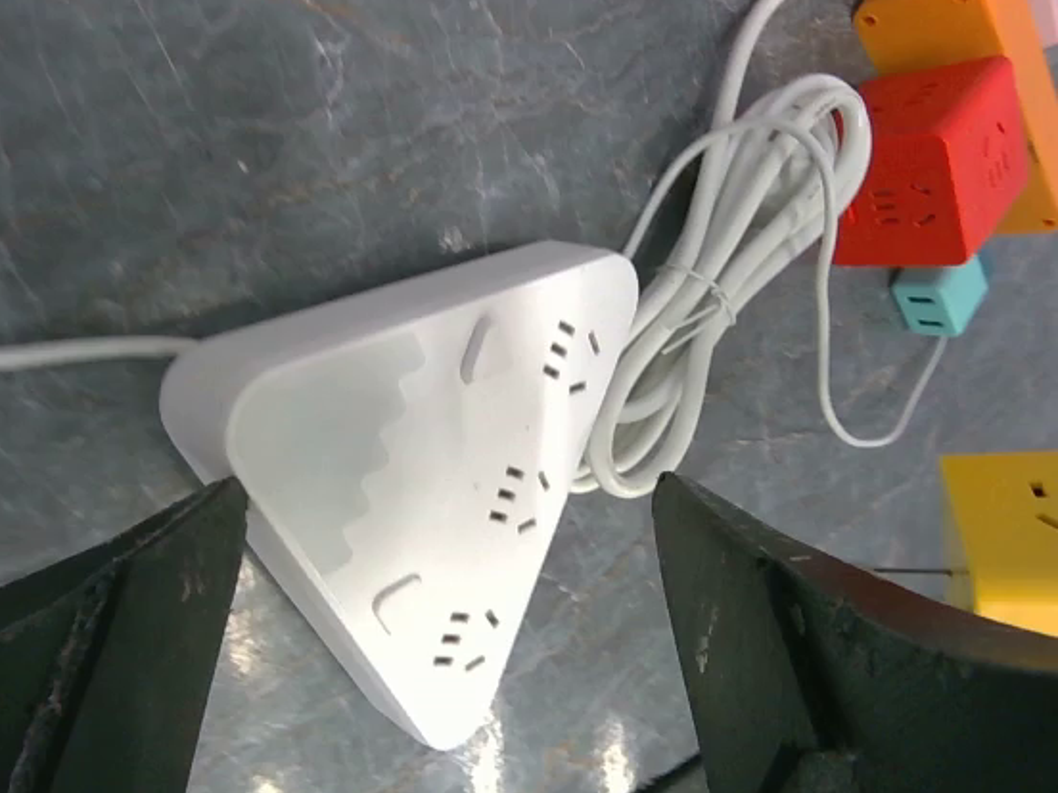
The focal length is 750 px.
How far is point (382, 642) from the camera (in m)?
0.184
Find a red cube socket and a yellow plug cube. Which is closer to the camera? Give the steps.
Red cube socket: pixel (949, 154), depth ≈ 27.1 cm
Yellow plug cube: pixel (1001, 493), depth ≈ 17.1 cm
Comparison: 17.1 < 27.1
Answer: yellow plug cube
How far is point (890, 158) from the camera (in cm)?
28.6
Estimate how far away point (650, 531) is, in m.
0.297
